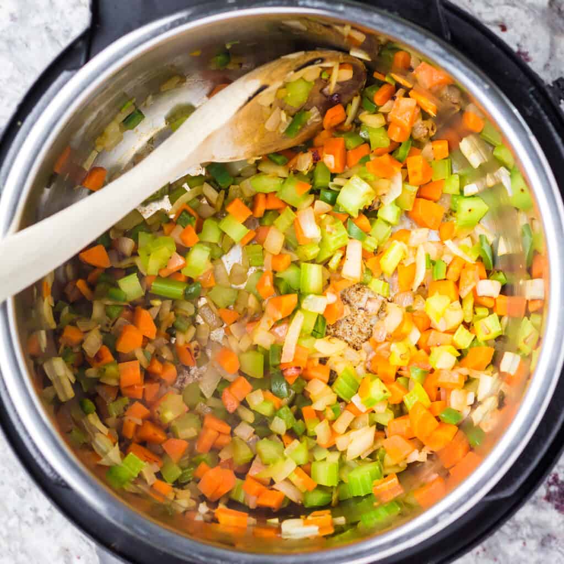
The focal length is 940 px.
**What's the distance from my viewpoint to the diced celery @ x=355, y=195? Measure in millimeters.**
380 mm.

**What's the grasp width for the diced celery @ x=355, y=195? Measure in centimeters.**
1.4 cm.

